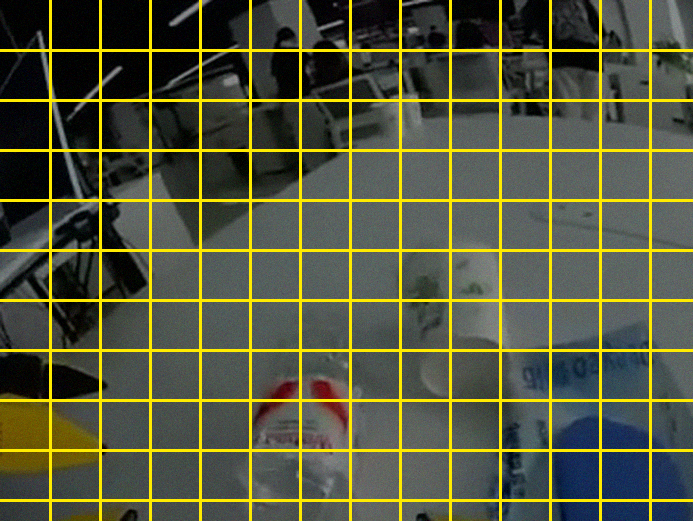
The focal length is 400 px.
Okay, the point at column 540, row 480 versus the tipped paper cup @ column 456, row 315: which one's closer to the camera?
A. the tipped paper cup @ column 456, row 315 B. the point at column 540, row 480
B
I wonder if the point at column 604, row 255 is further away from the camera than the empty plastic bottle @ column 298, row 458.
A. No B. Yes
B
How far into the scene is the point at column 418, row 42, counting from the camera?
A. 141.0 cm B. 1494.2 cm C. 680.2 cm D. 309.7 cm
D
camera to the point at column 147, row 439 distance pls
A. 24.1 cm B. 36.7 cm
A
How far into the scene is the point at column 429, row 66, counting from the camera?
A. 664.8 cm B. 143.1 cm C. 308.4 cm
C
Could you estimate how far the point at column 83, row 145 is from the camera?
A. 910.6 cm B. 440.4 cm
B
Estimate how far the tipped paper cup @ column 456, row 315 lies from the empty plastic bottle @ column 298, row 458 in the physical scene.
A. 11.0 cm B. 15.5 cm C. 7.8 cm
A
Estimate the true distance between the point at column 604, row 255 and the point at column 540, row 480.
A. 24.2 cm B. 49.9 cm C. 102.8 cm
A
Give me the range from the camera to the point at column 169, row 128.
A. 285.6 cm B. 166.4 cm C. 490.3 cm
C
